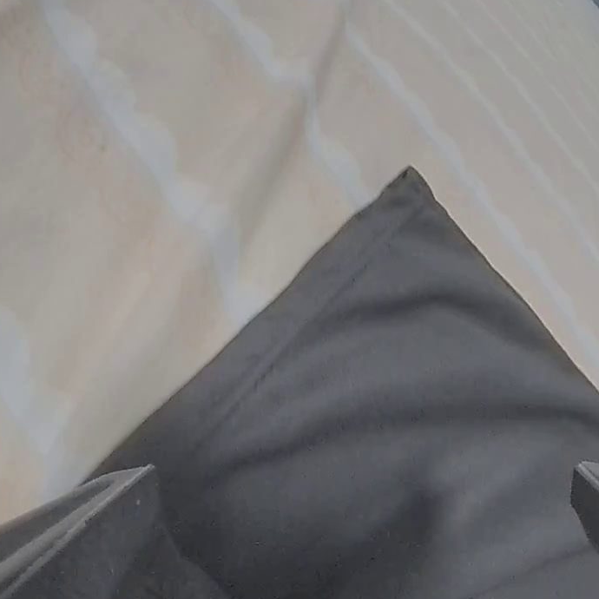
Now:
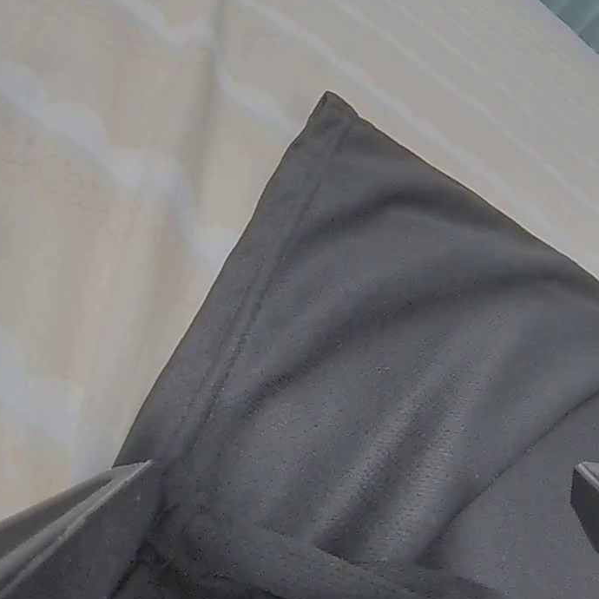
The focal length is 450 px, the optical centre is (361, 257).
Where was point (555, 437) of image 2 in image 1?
[521, 585]
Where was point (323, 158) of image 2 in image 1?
[381, 237]
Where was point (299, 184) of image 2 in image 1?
[348, 259]
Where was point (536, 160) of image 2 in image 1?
out of view
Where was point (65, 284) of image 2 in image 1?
[89, 301]
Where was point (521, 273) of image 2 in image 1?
[547, 405]
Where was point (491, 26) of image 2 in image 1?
out of view
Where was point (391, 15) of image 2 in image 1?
[507, 91]
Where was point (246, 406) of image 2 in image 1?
[217, 472]
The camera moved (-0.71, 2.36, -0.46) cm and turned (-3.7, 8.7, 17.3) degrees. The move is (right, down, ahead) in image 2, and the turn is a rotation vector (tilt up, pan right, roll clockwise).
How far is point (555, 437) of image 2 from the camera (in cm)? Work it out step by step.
Same point in image 1: (521, 585)
Lens distortion: too large to triangulate
Depth ≈ 16.7 cm
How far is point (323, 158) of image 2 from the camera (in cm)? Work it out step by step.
Same point in image 1: (381, 237)
Lens distortion: small
With the camera's turn undone = (381, 237) rotated by (3.7, -8.7, -17.3) degrees = (302, 213)
Shift in y = 213 - 158 = 55 px
Pixels from centre = 213 - 257 = -44 px
Depth = (focal length · move down - pixels from centre · move ahead) / shift = (450 · 2.36 - (-44) · (-0.46)) / 55 = (1062 - 20.24) / 55 = 1041.76 / 55 = 18.9 cm
